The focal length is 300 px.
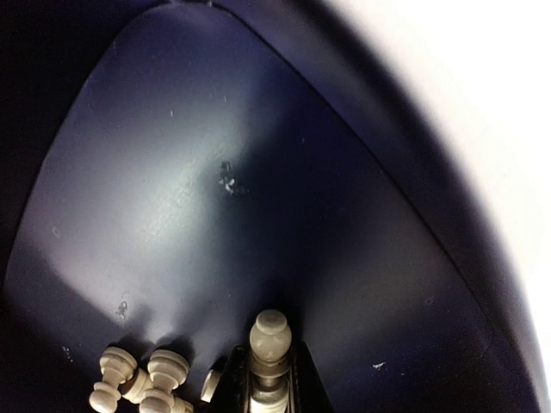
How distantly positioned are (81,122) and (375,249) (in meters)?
0.088

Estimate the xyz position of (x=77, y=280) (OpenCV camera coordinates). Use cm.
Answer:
(-6.8, 2.6, 8.8)

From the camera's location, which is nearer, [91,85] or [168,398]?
[91,85]

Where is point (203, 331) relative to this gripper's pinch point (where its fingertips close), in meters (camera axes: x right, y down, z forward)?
(-0.022, -0.009, 0.001)

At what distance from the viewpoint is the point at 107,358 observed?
9.7 cm

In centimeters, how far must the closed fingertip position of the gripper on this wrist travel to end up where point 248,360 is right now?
0.9

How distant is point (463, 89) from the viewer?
0.199ft

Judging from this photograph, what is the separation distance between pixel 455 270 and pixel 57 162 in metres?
0.128

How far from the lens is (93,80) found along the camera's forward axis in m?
0.061

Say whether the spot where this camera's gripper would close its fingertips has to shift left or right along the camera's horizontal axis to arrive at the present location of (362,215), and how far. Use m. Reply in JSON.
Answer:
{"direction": "right", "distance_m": 0.025}

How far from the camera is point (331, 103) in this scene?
65mm

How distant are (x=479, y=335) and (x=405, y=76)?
0.109 metres

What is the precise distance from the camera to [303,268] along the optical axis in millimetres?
81

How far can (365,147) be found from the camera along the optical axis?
2.66 inches

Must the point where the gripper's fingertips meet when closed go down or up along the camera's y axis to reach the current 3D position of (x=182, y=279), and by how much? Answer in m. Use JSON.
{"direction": "up", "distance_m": 0.030}

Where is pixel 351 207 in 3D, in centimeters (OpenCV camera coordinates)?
(2.1, 0.0, 7.3)

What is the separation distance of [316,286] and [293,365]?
0.084ft

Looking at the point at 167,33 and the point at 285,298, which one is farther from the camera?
the point at 285,298

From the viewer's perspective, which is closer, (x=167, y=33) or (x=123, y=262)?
(x=167, y=33)

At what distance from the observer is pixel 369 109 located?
6.5 cm

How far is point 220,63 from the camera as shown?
0.060 meters

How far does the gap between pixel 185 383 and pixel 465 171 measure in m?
0.131

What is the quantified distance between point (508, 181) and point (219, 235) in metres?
0.089

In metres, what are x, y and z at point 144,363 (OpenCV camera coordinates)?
(-0.052, 0.066, 0.105)

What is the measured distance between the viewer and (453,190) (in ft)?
0.237
